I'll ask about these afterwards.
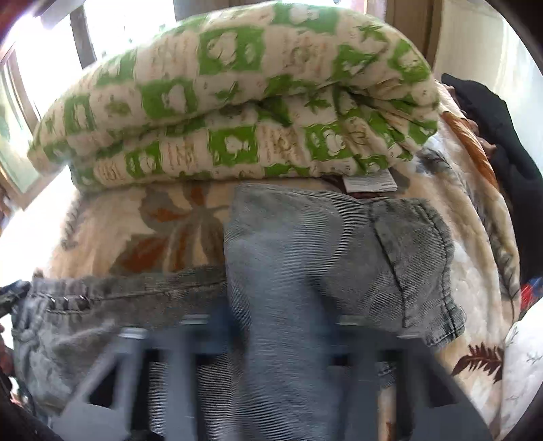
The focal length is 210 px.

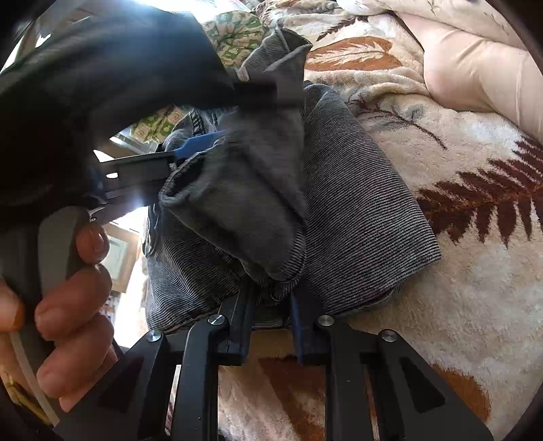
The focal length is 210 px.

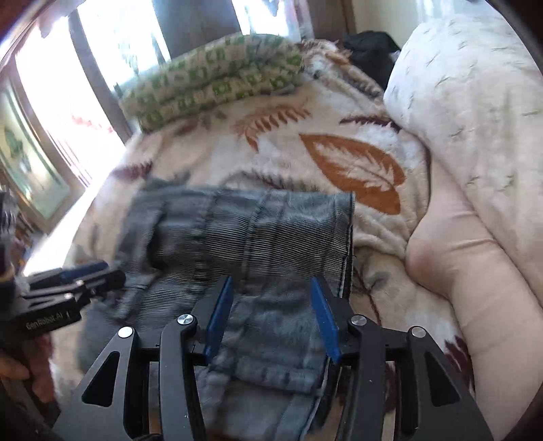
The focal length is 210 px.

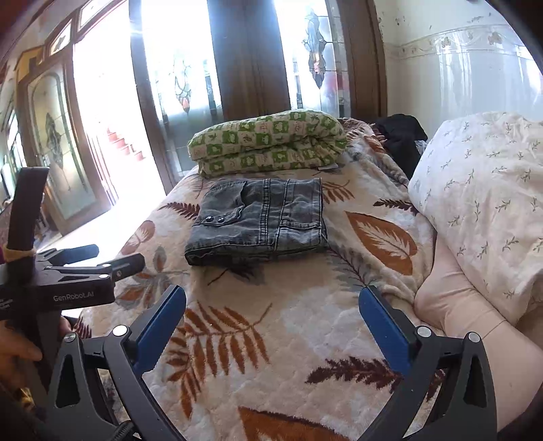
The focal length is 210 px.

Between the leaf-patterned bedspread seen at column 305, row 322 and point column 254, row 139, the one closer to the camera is the leaf-patterned bedspread seen at column 305, row 322.
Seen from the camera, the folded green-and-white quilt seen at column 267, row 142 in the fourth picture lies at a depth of 55cm.
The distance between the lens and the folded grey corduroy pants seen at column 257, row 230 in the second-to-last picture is 13cm.
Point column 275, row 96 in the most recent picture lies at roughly 103cm from the camera.
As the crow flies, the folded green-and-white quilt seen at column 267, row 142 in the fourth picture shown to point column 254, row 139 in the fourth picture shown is 4cm.
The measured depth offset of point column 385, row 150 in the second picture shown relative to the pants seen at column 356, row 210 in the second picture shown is 3cm.
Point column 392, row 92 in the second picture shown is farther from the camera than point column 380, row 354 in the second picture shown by 7cm.
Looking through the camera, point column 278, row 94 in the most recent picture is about 102cm away.
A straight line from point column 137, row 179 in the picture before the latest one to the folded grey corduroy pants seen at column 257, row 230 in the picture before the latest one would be 31cm long.
